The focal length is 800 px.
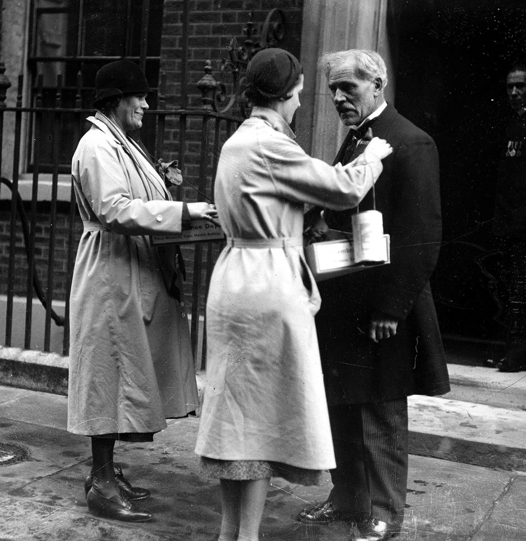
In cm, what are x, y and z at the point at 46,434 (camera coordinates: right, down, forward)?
(-124, 94, 460)

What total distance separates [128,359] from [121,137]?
96 cm

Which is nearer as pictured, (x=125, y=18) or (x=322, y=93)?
(x=322, y=93)

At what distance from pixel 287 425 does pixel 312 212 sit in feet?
2.84

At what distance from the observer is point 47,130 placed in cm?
713

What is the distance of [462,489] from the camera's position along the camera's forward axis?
12.9 feet

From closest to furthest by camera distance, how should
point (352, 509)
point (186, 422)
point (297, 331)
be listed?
point (297, 331), point (352, 509), point (186, 422)

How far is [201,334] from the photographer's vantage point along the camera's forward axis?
19.1 ft

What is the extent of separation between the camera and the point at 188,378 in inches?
145

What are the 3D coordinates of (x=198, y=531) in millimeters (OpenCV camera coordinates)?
(-267, 1079, 3318)

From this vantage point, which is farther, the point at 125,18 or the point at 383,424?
the point at 125,18

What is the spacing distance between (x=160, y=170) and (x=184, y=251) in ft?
6.62

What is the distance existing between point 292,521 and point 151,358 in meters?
0.93

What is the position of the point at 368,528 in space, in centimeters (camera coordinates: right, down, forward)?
(43, 105, 326)

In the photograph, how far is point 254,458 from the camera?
282cm

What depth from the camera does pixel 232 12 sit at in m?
5.74

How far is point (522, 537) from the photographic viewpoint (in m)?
3.37

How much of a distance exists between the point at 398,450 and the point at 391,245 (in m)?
0.86

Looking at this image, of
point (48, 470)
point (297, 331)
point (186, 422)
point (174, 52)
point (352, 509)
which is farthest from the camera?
point (174, 52)

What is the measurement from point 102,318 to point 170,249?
1.42ft

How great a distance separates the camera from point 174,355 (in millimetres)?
3598

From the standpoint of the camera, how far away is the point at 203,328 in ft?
18.7

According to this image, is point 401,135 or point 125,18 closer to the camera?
point 401,135
